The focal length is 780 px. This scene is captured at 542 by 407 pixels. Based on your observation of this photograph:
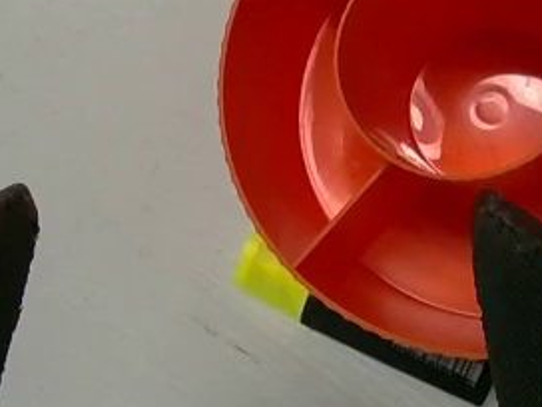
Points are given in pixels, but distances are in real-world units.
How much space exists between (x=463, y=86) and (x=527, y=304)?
16.7cm

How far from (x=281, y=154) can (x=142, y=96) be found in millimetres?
110

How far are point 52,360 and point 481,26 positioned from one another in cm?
23.6

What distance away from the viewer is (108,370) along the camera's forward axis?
0.35 meters

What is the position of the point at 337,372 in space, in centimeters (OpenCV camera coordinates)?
(2.6, 6.5, 31.4)

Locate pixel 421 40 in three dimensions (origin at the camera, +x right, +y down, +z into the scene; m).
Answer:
(0.049, -0.053, 0.249)

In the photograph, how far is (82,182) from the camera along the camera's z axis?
359 mm

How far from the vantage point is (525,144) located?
26.1 centimetres

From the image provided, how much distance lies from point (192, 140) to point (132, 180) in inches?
1.32

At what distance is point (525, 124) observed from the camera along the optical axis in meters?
0.26

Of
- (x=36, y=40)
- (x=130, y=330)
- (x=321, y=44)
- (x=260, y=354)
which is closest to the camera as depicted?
(x=321, y=44)

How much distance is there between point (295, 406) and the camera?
31.9 centimetres

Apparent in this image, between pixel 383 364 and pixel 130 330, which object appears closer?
pixel 383 364

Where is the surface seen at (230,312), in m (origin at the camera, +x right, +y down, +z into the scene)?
(-0.017, 0.044, 0.331)

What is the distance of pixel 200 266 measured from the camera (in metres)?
0.34

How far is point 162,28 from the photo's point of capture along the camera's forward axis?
1.142ft

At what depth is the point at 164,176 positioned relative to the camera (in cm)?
34.4

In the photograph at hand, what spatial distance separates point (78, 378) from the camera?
1.165ft

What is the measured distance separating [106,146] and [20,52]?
2.72 inches

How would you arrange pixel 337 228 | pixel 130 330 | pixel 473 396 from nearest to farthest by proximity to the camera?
1. pixel 337 228
2. pixel 473 396
3. pixel 130 330

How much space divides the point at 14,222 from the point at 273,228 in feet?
0.33

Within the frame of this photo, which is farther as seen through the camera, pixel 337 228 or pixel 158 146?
pixel 158 146
